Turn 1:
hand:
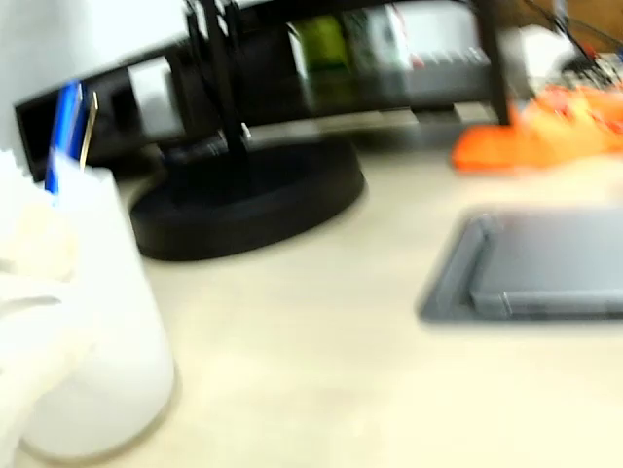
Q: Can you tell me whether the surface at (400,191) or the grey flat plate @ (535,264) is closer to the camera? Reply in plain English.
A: In this photo, of the surface at (400,191) and the grey flat plate @ (535,264), the one closer to the camera is the grey flat plate @ (535,264).
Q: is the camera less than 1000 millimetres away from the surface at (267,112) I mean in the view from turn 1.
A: yes
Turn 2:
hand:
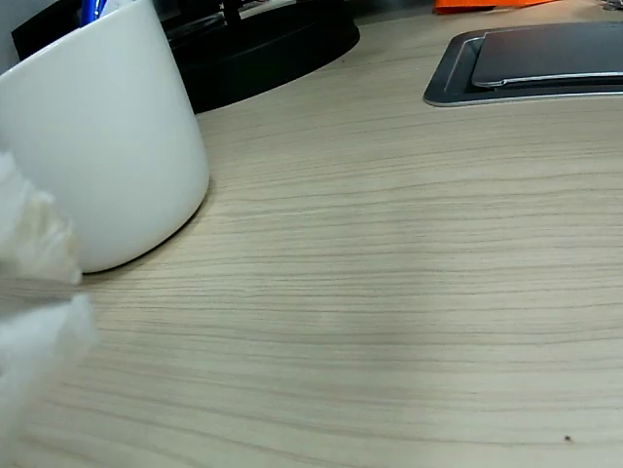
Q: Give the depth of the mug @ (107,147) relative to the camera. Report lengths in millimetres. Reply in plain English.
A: The estimated depth of the mug @ (107,147) from the camera is 173 millimetres.
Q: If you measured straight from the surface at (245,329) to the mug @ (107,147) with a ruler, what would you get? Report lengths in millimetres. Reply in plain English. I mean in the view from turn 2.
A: The distance of the surface at (245,329) from the mug @ (107,147) is about 77 millimetres.
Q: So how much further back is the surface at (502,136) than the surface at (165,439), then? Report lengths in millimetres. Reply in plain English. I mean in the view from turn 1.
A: With the surface at (165,439) set to zero depth, the surface at (502,136) sits at 185 millimetres.
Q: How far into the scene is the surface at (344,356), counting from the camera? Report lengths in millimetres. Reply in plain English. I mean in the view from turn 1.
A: The surface at (344,356) appears at a camera distance of 210 millimetres.
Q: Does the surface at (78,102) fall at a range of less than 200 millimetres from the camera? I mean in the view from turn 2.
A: yes
